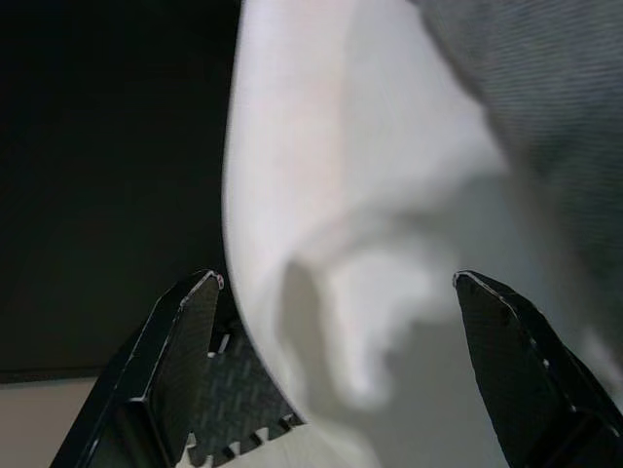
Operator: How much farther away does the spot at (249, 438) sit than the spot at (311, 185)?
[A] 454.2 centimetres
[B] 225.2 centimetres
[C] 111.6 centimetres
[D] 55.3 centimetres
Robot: [D]
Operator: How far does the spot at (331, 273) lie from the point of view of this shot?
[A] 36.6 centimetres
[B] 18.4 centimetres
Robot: [B]
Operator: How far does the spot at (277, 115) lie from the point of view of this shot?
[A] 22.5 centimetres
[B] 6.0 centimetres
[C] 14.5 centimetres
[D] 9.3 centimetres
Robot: [A]
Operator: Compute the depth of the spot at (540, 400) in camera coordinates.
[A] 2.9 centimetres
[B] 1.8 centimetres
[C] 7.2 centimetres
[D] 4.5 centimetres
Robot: [C]
